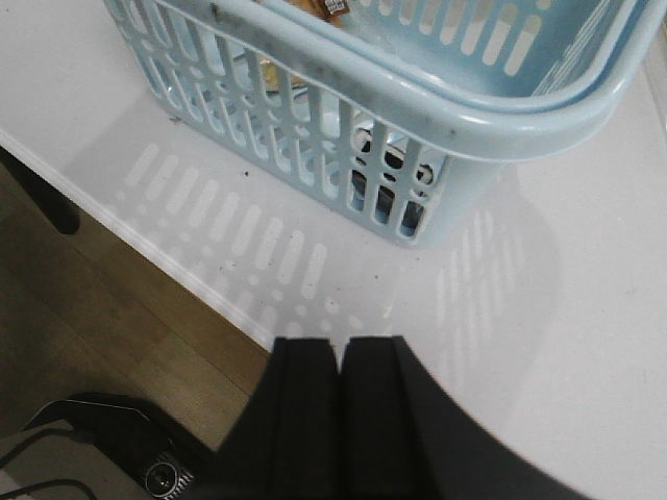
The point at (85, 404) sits 97.1 cm from the camera.
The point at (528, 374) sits 33.6 cm from the camera.
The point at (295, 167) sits 34.5 cm from the camera.
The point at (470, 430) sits 7.9 cm from the camera.
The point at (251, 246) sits 36.5 cm from the camera.
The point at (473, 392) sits 33.0 cm from the camera.
